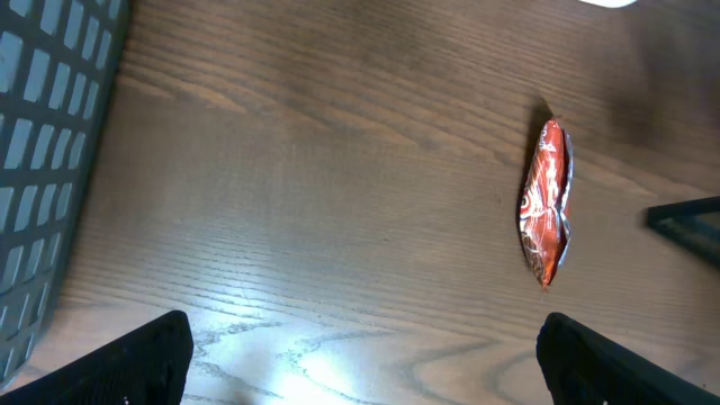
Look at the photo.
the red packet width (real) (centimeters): 4
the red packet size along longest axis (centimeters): 17
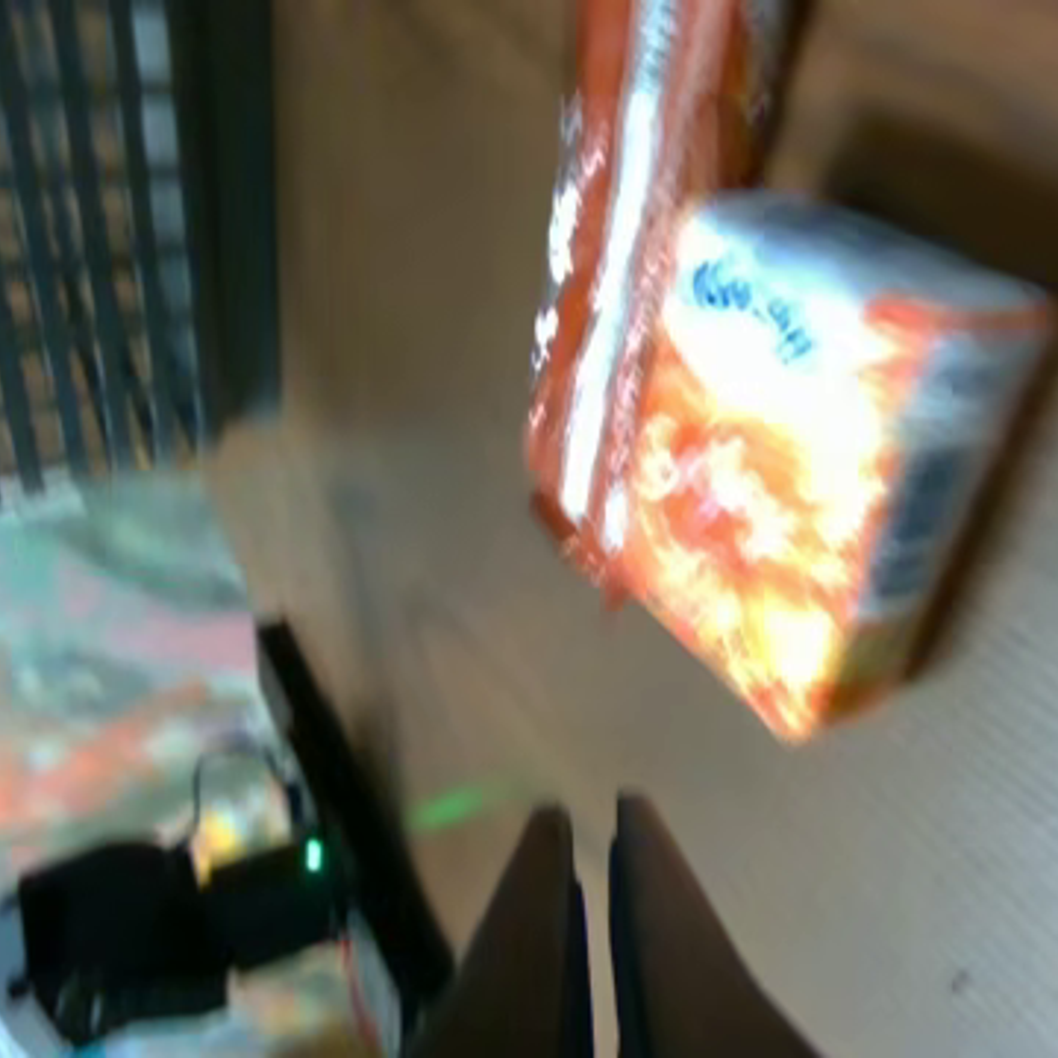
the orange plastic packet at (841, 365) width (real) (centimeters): 5
